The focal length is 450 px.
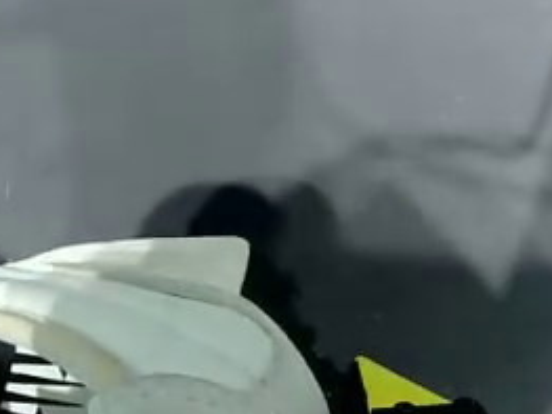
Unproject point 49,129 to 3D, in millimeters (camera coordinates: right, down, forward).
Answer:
(-118, -39, 206)

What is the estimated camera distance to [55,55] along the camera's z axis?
8.29 inches

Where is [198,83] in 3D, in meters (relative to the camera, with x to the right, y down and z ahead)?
(-0.039, -0.060, 0.211)

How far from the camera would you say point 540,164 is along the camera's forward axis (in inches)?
8.34

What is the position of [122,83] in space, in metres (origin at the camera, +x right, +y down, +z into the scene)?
(-0.079, -0.062, 0.210)

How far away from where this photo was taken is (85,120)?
8.14 inches

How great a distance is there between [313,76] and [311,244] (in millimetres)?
82

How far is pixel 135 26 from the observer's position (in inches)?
8.41

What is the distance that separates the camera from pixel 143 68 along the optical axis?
21.1 cm

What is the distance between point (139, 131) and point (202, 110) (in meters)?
0.033

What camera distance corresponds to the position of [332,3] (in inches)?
8.60

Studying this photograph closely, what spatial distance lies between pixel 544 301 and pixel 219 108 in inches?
7.77

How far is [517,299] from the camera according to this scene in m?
0.203

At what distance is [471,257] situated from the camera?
205 mm

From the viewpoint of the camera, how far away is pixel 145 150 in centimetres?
20.6

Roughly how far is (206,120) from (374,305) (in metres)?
0.118

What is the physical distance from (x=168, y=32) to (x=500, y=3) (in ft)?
0.637

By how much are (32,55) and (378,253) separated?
8.36 inches
